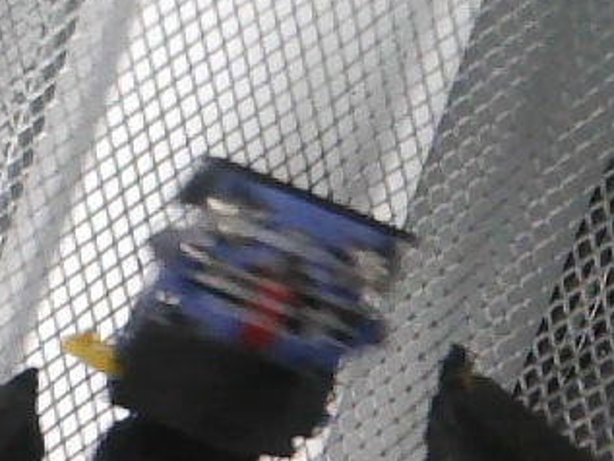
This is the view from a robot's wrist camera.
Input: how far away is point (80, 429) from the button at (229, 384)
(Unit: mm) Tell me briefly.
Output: roughly 136 mm
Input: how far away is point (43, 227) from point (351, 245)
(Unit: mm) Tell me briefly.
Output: roughly 139 mm
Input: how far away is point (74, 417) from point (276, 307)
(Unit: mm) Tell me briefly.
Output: roughly 142 mm
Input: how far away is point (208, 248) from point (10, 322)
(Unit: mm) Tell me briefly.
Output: roughly 139 mm
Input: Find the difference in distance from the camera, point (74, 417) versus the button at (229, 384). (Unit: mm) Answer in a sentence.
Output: Depth difference is 122 mm.
